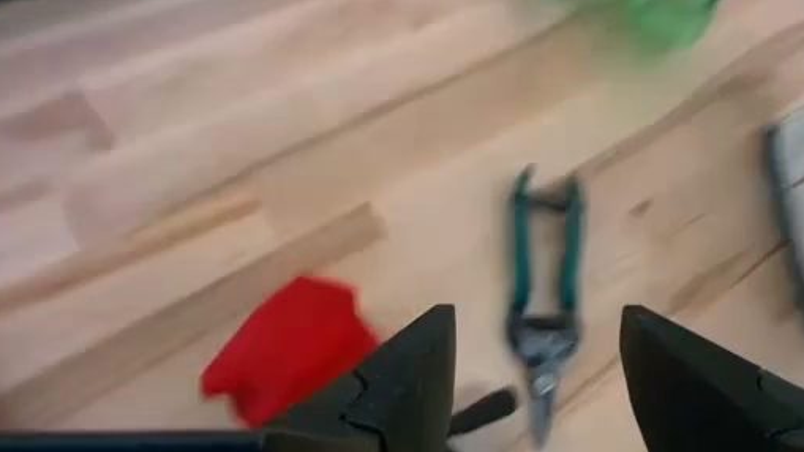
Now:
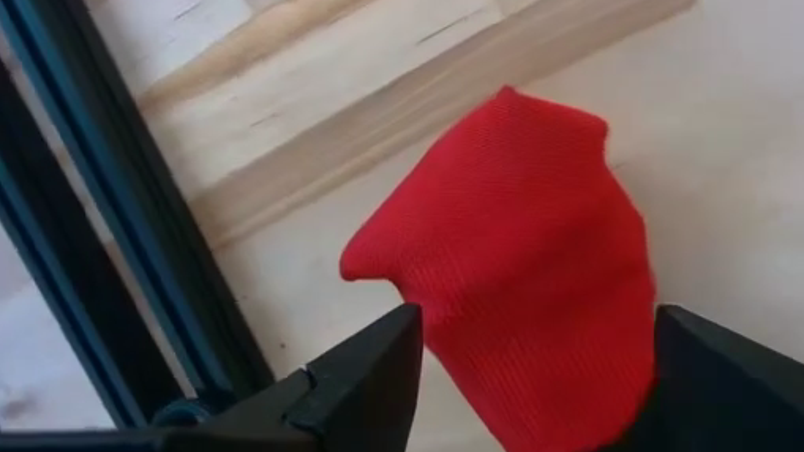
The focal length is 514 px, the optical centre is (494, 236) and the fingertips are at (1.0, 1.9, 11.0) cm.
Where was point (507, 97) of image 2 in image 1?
[301, 281]
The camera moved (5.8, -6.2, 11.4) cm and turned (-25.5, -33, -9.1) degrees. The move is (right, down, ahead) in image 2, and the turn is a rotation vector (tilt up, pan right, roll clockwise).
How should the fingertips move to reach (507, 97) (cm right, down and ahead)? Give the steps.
In image 1: (301, 281)
Lens distortion: small
With the camera's turn undone = (301, 281) rotated by (25.5, 33, 9.1) degrees = (623, 33)
Disparity in x = 623 − 507 = 116 px
Pixels from centre = 623 − 494 = 129 px
Depth = (focal length × move right − pixels from centre × move ahead) ÷ disparity = (514 × 5.8 − 129 × 11.4) ÷ 116 = (2981.2 − 1470.6) ÷ 116 = 1510.6 ÷ 116 = 13.0 cm
Right of the camera = (x − centre x) × depth ÷ focal length = (507 − 494) × 13.0 ÷ 514 = 0.3 cm
Down from the camera = (y − centre y) × depth ÷ focal length = (97 − 236) × 13.0 ÷ 514 = -3.5 cm
From the fingertips = (right, down, depth) − fingertips = (0.3, -3.5, 13.0) − (1.0, 1.9, 11.0) = (-0.7, -5.4, 2.0) cm
Between the fingers? no
